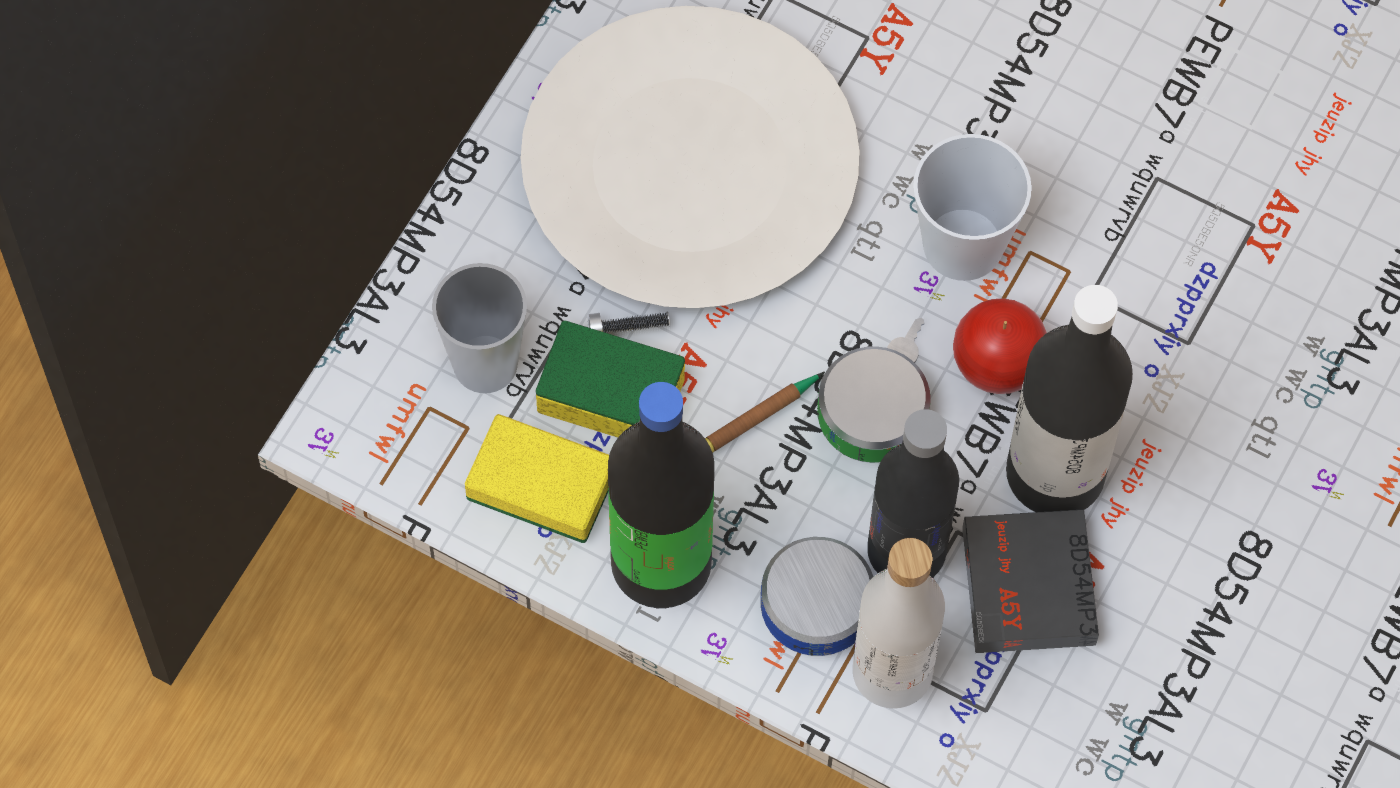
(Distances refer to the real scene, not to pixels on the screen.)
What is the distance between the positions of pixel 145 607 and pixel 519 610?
1.290ft

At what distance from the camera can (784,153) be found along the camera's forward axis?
3.083 metres

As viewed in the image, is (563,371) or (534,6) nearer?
(563,371)

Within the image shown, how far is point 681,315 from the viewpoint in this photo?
9.944 feet

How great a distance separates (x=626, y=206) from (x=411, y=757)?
80.5cm

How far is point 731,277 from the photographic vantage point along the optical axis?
9.938ft

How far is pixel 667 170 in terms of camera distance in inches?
121.12

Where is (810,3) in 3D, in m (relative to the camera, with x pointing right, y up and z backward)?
(0.089, 0.313, -3.142)

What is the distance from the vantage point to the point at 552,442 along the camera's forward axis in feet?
9.694

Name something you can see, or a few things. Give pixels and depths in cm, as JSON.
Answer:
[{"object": "bottle", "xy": [1070, 409], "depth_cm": 279.0}, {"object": "plate", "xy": [690, 156], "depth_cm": 308.2}]

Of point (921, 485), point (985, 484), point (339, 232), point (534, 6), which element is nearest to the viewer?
point (921, 485)

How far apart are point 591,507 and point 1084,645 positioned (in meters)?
0.382

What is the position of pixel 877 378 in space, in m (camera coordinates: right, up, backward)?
(0.135, 0.012, -2.973)

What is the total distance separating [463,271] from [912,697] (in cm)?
46.1

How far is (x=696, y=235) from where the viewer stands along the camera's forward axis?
305.4 centimetres

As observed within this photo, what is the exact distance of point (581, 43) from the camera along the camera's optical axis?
3102 mm

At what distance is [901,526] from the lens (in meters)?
2.838

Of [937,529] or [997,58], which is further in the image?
[997,58]
